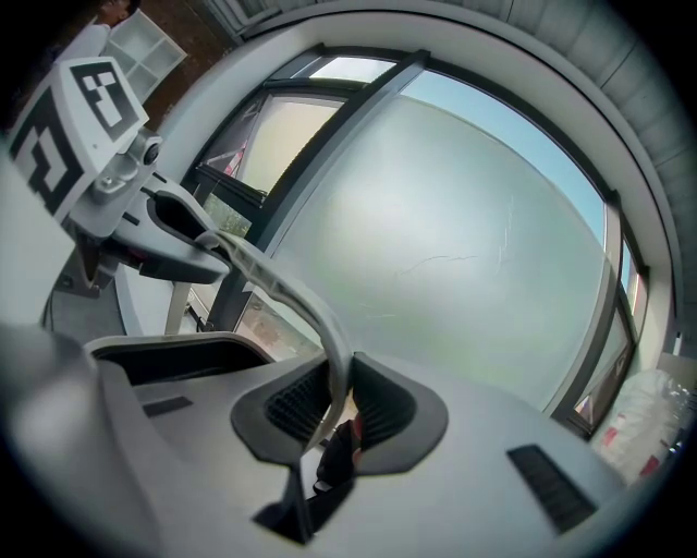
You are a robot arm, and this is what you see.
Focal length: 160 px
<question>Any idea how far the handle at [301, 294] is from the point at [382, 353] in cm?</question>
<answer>Best guess: 55 cm.</answer>
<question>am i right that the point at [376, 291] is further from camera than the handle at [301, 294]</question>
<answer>Yes.</answer>
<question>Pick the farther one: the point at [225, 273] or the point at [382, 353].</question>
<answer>The point at [382, 353] sits farther back.</answer>
